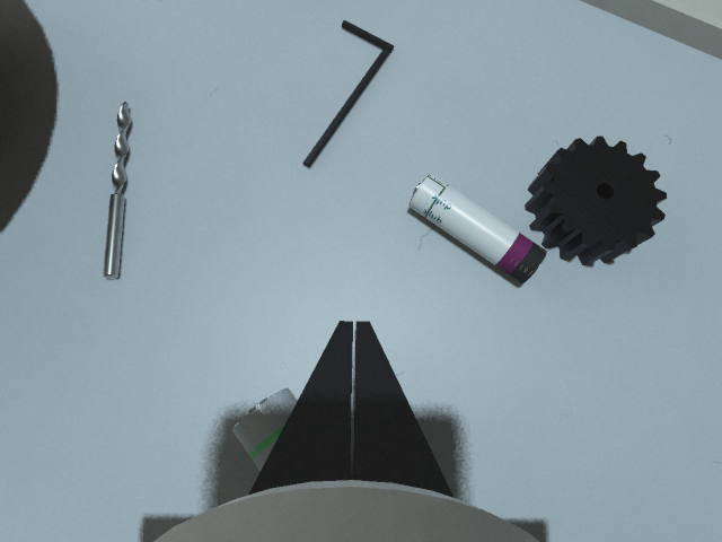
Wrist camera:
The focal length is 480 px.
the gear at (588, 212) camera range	16cm.
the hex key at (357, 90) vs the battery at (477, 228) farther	The hex key.
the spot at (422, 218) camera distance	18cm.
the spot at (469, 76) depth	20cm.
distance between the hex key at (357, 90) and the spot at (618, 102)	11cm.
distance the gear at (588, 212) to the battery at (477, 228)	4cm.
